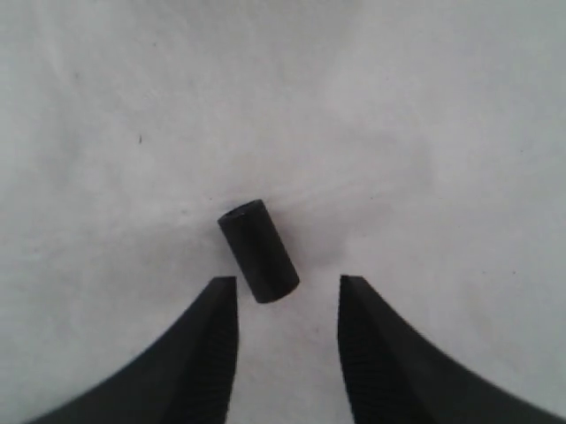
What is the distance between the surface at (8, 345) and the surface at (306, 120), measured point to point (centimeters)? about 12.2 centimetres
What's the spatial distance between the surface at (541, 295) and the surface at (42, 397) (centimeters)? about 20.2 centimetres
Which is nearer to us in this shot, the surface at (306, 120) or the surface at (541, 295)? the surface at (306, 120)
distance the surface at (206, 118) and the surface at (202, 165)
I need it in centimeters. about 1.6 centimetres
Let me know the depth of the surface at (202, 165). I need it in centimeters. about 15.2 centimetres
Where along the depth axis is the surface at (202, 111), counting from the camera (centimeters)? about 15.2 centimetres
